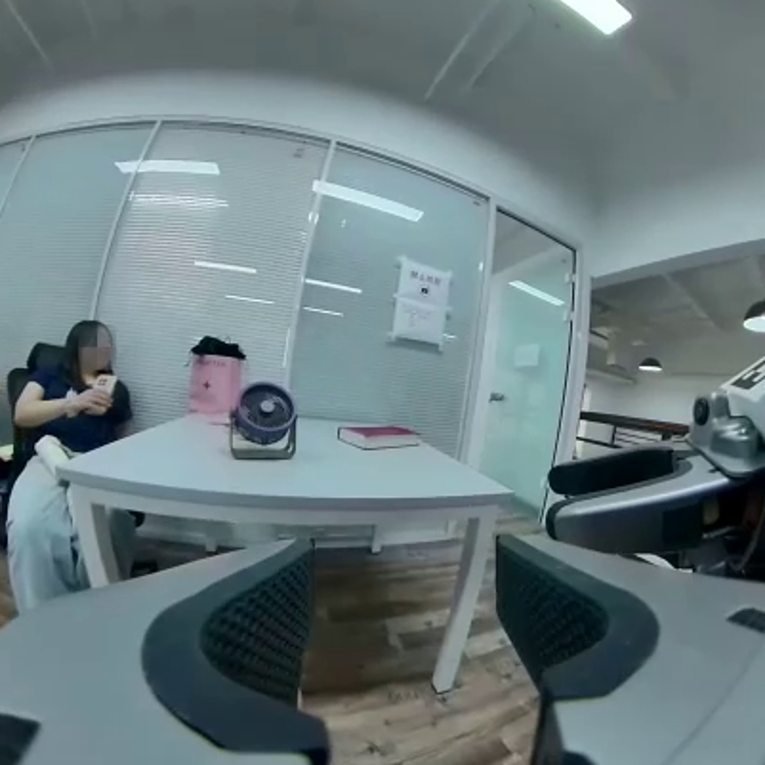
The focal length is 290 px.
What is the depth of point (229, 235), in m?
1.247
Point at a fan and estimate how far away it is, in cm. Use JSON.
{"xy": [266, 416], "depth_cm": 69.9}
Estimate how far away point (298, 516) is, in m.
0.533
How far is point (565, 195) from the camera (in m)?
1.995
